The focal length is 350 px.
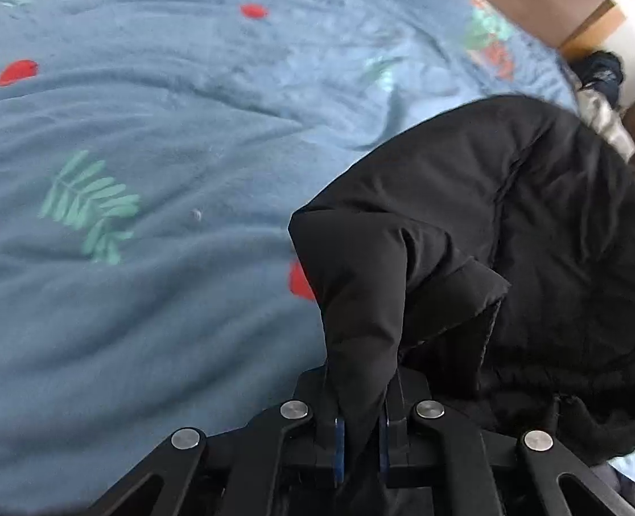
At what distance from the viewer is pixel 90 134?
8.16 inches

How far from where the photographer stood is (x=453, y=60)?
23.14 inches

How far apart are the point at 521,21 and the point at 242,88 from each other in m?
1.195

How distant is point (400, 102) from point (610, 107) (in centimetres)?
122.7

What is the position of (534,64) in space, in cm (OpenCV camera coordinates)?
(60.7, -56.1, 74.5)

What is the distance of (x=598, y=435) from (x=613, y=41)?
1.566 metres

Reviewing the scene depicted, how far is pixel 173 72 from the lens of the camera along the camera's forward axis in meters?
0.268

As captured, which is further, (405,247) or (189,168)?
(189,168)

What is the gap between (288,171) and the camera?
0.877 feet

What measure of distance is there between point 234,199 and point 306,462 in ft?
0.646

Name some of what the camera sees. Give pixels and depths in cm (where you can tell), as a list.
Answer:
- black padded jacket [524,232]
- blue patterned cover [98,118]: 21.5 cm

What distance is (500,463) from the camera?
0.186 feet

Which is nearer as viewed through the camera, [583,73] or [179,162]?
[179,162]

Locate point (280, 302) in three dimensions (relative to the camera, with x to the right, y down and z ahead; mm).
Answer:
(-24, 28, 217)

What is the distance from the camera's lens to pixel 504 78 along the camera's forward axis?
0.696 m

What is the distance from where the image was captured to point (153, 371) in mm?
166

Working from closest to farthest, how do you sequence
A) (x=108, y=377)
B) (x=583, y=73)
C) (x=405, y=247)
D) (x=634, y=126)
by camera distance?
1. (x=405, y=247)
2. (x=108, y=377)
3. (x=583, y=73)
4. (x=634, y=126)

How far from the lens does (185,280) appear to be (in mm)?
196
